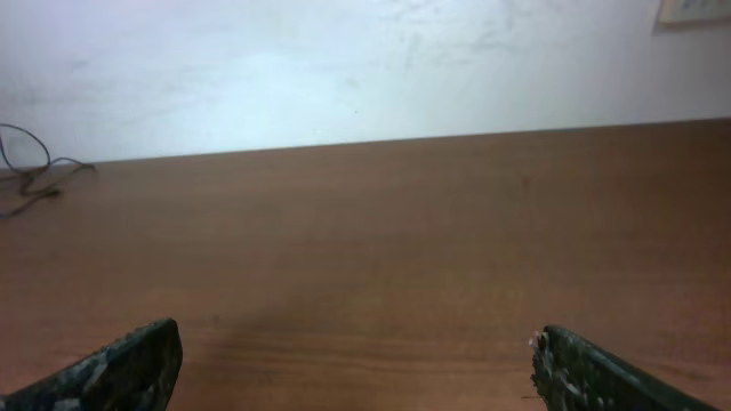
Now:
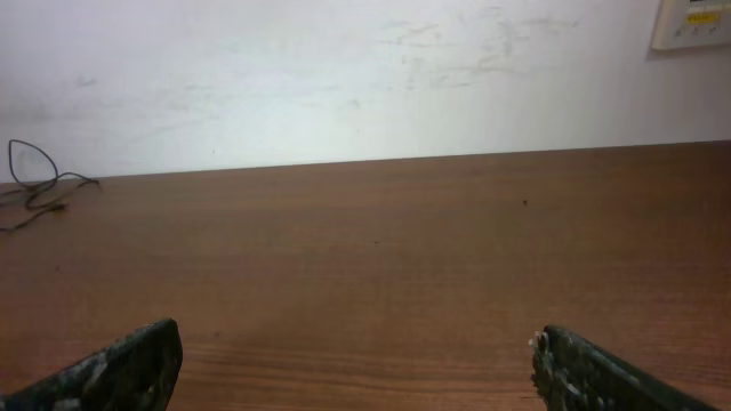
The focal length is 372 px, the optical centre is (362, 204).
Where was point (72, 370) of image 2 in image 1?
on the gripper
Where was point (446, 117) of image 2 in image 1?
[445, 96]
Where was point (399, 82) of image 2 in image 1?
[397, 61]
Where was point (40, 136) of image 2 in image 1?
[32, 120]
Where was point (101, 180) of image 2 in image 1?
[96, 165]
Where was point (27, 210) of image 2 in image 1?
[22, 196]
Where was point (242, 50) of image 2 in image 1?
[236, 29]
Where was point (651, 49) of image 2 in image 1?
[658, 22]
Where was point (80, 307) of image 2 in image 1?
[78, 293]
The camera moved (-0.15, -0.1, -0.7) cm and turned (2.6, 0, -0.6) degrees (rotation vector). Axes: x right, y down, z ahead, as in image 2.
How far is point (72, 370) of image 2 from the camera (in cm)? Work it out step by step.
Same point in image 1: it moves with the camera, so can't triangulate
Depth by eye ≈ 6.5 cm
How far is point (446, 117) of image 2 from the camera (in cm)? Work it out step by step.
Same point in image 1: (445, 96)
Lens distortion: small
Without the rotation = (445, 96) rotated by (-2.6, 0, 0.6) degrees = (445, 115)
Disparity in y = 115 − 117 = -2 px, too small to triangulate
Depth by eye ≈ 59.7 cm
